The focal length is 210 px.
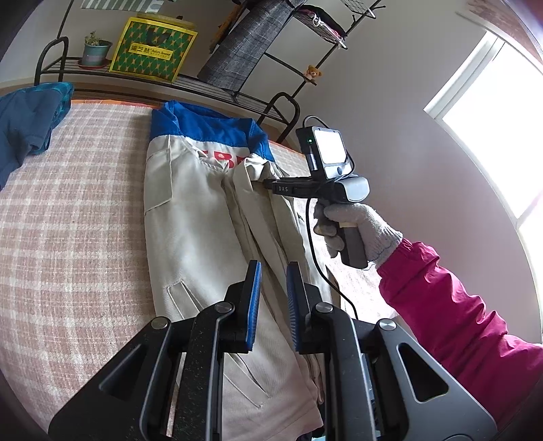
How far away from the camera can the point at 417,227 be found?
957mm

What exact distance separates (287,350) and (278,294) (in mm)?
81

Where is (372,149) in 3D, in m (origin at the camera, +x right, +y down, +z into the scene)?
(0.626, -0.408, 1.156)

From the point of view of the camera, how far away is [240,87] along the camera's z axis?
0.873m

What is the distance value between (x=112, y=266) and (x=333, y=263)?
1.351ft

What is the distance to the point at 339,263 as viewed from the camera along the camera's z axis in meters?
0.455

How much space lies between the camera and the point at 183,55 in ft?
2.109

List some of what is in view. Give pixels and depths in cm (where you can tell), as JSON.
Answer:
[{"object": "dark blue garment", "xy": [27, 126]}, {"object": "large beige work jacket", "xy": [193, 217], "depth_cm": 26.4}, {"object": "checked bedspread", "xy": [68, 221]}]

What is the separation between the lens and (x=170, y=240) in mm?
221

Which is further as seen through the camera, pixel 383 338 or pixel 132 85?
pixel 132 85

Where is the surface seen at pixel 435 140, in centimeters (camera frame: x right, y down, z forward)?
(91.1, -41.6, 84.7)

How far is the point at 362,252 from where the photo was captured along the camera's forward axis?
0.280 meters

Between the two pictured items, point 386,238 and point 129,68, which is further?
point 129,68

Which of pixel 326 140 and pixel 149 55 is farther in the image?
pixel 149 55

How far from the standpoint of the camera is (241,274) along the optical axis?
26.7 centimetres

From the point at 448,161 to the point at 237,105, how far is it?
118.3 centimetres

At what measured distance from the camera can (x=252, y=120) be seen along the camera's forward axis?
0.558m

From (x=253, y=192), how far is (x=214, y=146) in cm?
19.0
